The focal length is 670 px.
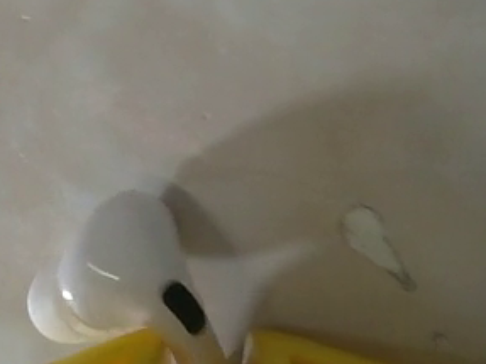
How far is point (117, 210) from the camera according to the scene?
0.092 m

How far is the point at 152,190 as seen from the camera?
9.1cm

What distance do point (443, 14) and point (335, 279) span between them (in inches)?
1.39

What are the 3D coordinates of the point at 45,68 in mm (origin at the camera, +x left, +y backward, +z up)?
(27, -90, 16)

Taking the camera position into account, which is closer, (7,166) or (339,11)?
(339,11)

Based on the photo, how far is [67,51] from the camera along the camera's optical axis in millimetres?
88

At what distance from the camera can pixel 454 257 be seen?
0.079 metres

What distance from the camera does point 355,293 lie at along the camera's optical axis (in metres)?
0.085

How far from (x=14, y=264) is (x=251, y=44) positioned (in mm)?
55

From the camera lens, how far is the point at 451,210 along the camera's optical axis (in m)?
0.077

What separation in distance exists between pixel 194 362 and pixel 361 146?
0.120ft

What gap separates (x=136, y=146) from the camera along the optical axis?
0.293 ft

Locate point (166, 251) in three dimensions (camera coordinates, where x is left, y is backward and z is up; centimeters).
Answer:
(1.0, -8.9, -0.9)

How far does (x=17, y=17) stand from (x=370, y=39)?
0.048m

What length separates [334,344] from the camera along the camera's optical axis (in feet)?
0.293

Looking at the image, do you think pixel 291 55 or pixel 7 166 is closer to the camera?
pixel 291 55

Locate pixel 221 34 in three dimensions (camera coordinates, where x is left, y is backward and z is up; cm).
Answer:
(0.3, -7.9, 1.8)

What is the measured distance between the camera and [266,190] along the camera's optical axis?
8.4 centimetres
